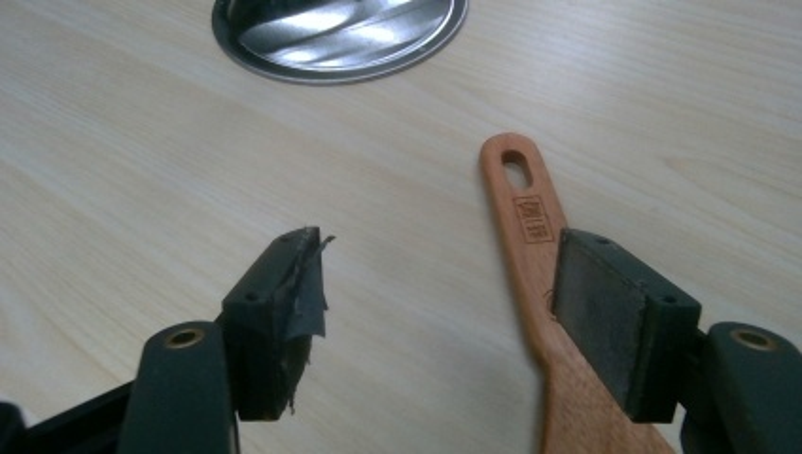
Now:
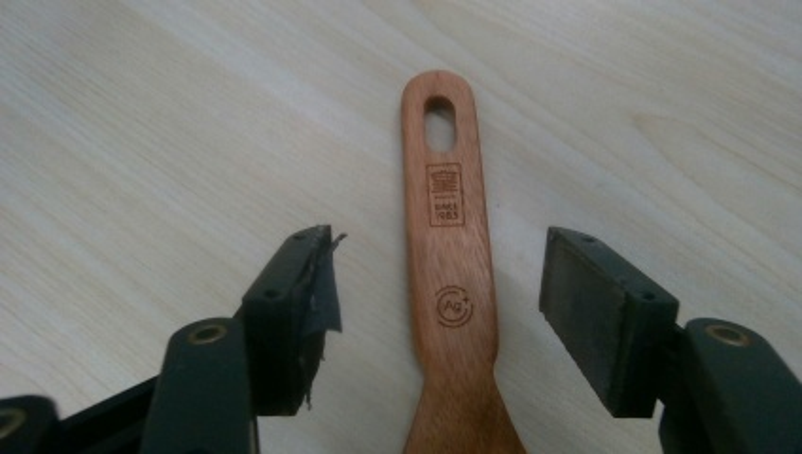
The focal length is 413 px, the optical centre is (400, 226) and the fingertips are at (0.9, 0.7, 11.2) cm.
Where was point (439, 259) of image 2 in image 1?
[540, 268]
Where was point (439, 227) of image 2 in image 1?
[534, 244]
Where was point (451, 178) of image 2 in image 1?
[535, 207]
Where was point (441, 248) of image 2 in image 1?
[539, 260]
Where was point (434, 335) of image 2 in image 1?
[549, 330]
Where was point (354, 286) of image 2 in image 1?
[465, 302]
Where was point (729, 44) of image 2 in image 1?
[722, 108]
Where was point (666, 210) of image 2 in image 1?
[715, 226]
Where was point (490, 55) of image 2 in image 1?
[542, 123]
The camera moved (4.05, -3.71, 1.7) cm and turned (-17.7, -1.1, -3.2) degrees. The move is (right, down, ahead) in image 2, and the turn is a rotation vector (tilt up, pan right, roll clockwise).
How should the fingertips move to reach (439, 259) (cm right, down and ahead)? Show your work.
Same point in image 1: (540, 268)
Lens distortion: small
Without the rotation = (540, 268) rotated by (17.7, 1.1, 3.2) degrees = (552, 147)
Disparity in x = 552 - 439 = 113 px
Pixels from centre = 552 - 400 = 152 px
Depth = (focal length × move right - pixels from centre × move ahead) / disparity = (413 × 4.05 - 152 × 1.7) / 113 = (1672.65 - 258.4) / 113 = 1414.25 / 113 = 12.5 cm
Right of the camera = (x - centre x) × depth / focal length = (439 - 400) × 12.5 / 413 = 1.2 cm
Down from the camera = (y - centre y) × depth / focal length = (259 - 226) × 12.5 / 413 = 1.0 cm
From the fingertips = (right, down, depth) - fingertips = (1.2, 1.0, 12.5) - (0.9, 0.7, 11.2) = (0.3, 0.3, 1.3) cm
Between the fingers? maybe
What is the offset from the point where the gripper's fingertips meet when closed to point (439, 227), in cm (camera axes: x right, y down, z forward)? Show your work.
Same point in image 1: (534, 244)
Lens distortion: small
Without the rotation = (534, 244) rotated by (17.7, 1.1, 3.2) degrees = (550, 122)
Disparity in x = 550 - 439 = 111 px
Pixels from centre = 550 - 400 = 150 px
Depth = (focal length × move right - pixels from centre × move ahead) / disparity = (413 × 4.05 - 150 × 1.7) / 111 = (1672.65 - 255) / 111 = 1417.65 / 111 = 12.8 cm
Right of the camera = (x - centre x) × depth / focal length = (439 - 400) × 12.8 / 413 = 1.2 cm
Down from the camera = (y - centre y) × depth / focal length = (227 - 226) × 12.8 / 413 = 0.0 cm
From the fingertips = (right, down, depth) - fingertips = (1.2, 0.0, 12.8) - (0.9, 0.7, 11.2) = (0.3, -0.7, 1.6) cm
Between the fingers? no
